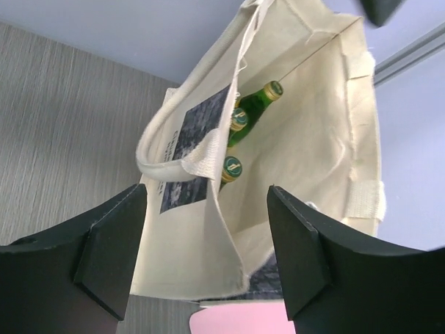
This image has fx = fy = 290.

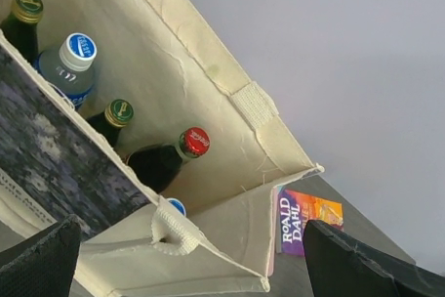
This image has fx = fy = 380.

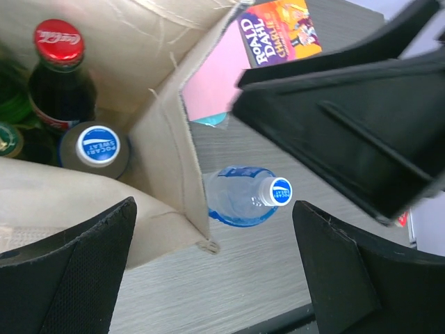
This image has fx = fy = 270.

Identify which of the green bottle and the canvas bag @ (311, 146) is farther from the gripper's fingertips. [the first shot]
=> The green bottle.
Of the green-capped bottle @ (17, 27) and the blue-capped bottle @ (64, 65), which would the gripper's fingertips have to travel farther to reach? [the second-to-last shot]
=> The green-capped bottle.
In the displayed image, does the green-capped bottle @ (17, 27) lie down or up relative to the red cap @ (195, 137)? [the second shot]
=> Up.
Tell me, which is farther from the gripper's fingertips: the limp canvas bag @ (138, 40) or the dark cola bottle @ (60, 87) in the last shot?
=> The dark cola bottle.
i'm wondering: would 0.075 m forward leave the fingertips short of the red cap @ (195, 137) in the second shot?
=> Yep.
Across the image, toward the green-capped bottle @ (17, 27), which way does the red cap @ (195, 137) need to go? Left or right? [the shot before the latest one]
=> Left.
